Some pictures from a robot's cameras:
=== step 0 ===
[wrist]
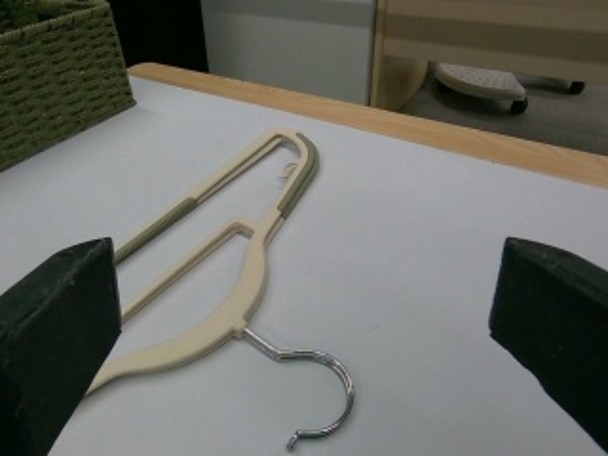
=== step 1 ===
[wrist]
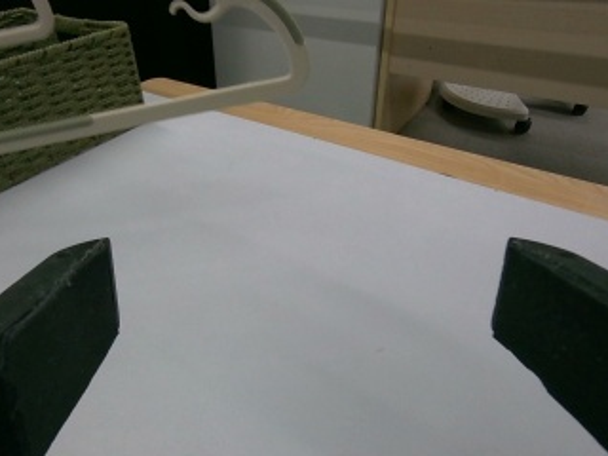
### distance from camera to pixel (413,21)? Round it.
137cm

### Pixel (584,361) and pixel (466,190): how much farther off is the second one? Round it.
33cm

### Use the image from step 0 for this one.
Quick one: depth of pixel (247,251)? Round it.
30cm

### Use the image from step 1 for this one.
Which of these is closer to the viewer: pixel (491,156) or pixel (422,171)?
Pixel (422,171)

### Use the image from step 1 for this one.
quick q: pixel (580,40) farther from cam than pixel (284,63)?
No

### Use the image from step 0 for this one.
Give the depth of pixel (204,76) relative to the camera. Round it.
63cm

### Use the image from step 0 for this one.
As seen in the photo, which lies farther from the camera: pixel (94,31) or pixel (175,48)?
Pixel (175,48)

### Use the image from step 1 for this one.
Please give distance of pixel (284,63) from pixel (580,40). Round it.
96cm

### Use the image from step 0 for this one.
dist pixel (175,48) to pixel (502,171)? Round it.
129cm

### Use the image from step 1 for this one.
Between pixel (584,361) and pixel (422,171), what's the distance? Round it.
37cm

